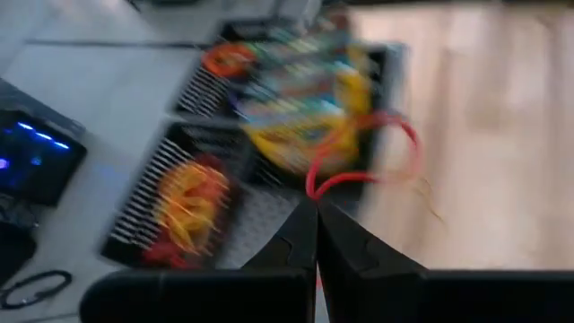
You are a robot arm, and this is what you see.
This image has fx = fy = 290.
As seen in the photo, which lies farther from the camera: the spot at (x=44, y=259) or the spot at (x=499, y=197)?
the spot at (x=44, y=259)
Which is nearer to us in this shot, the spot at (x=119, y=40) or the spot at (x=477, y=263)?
the spot at (x=477, y=263)
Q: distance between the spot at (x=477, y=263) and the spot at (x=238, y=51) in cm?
38 centimeters
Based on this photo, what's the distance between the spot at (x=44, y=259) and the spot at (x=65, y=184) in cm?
51 centimeters
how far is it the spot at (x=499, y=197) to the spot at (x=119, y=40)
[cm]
334 centimeters
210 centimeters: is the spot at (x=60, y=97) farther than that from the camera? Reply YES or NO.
YES
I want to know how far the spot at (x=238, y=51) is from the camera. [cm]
37 centimeters
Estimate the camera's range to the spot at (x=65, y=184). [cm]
198 centimeters
